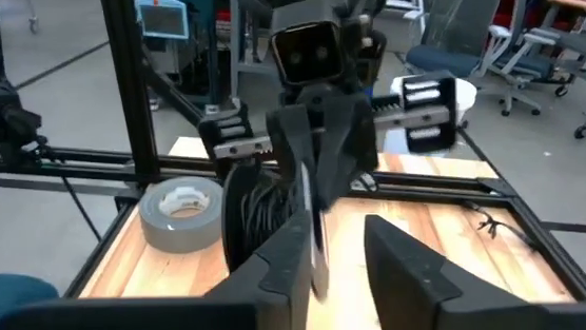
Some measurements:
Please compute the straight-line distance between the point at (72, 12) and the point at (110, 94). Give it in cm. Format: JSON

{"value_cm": 283}

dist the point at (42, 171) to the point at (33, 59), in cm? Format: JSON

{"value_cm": 323}

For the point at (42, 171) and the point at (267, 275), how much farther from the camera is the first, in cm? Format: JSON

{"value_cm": 59}

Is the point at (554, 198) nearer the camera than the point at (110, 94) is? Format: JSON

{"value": true}

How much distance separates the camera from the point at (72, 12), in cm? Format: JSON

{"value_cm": 458}

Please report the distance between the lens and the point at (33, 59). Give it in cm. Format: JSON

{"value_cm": 313}

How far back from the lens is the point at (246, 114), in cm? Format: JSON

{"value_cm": 26}

